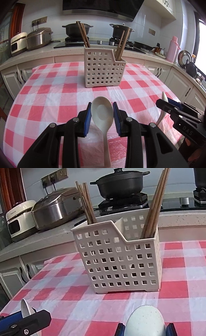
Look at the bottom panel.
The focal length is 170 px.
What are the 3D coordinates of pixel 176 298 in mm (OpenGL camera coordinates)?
(128, -80, -262)

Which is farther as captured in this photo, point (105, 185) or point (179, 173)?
point (179, 173)

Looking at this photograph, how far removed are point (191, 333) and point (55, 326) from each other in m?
0.24

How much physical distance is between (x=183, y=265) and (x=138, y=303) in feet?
0.53

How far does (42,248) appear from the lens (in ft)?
2.40

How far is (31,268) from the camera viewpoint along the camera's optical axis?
834 millimetres

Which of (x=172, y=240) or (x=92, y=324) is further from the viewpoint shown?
(x=172, y=240)

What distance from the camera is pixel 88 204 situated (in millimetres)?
363

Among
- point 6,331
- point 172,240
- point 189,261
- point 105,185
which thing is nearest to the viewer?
point 6,331

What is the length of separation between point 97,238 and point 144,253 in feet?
0.28

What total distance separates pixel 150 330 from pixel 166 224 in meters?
0.46

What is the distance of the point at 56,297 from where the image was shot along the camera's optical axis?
15.44 inches

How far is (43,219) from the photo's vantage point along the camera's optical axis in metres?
0.92

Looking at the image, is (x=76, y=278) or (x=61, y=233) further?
(x=61, y=233)

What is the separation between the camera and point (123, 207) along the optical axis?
75.2 centimetres

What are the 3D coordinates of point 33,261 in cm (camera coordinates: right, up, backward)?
(-35.8, -3.0, -80.5)

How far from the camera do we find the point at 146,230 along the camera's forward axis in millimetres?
297

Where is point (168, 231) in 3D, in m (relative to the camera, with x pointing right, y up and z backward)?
(0.208, 0.074, -0.510)

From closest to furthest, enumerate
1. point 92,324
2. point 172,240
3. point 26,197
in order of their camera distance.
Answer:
point 92,324, point 172,240, point 26,197

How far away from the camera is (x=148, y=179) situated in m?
0.99

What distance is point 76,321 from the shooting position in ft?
0.94

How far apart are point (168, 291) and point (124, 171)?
2.135ft

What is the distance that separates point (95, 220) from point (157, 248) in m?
0.15
